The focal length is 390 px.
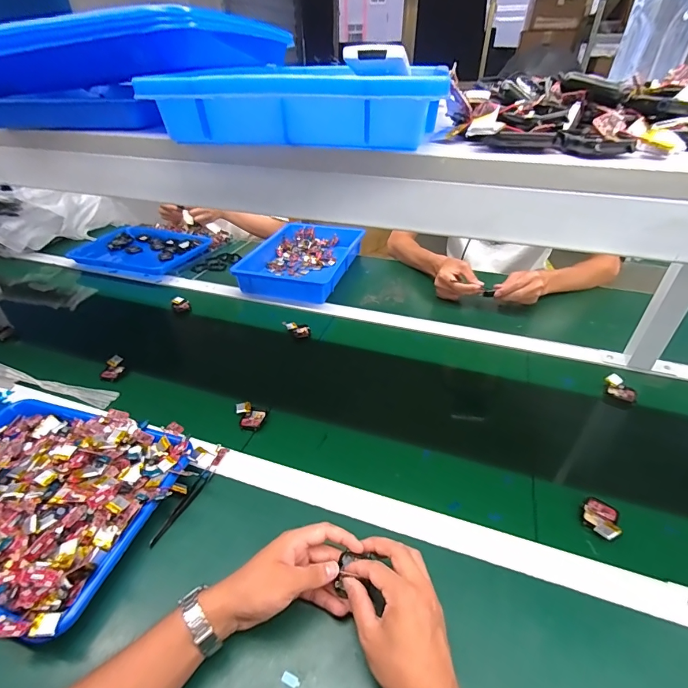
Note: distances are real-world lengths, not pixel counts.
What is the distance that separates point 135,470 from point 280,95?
46.8cm

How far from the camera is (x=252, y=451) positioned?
1.910ft

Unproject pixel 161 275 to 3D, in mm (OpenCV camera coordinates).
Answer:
(-450, -169, 961)

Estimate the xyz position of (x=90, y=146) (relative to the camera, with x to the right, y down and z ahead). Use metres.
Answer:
(-0.230, -0.179, 0.352)

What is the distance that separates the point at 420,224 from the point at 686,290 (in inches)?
21.91

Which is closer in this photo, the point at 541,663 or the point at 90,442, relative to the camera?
the point at 541,663

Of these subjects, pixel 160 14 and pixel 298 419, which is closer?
pixel 160 14

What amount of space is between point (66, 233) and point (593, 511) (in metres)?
1.400

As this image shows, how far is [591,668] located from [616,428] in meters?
0.517

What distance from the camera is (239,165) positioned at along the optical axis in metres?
0.310

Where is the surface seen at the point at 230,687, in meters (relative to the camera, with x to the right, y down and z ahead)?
(-0.105, 0.318, 0.360)

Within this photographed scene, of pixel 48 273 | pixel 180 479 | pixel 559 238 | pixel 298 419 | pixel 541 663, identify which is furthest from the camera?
pixel 48 273

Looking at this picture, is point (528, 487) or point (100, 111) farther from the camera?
point (528, 487)

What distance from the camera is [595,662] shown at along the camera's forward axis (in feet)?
1.216

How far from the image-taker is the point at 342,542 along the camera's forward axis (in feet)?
1.329

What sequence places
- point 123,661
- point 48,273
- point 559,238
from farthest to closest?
point 48,273, point 123,661, point 559,238

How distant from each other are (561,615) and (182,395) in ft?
2.084

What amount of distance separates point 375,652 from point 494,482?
11.29 inches

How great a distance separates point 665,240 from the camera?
0.825 ft

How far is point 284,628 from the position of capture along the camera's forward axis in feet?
1.303

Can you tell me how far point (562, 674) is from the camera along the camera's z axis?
365 millimetres

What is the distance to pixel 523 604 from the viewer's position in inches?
16.18

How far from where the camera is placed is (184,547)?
0.476m
